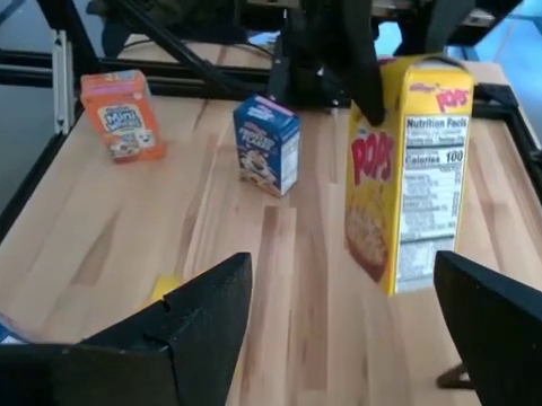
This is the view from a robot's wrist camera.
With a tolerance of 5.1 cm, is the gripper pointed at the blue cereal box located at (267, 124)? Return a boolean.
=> false
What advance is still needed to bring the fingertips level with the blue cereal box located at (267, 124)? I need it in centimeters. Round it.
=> around 34 cm
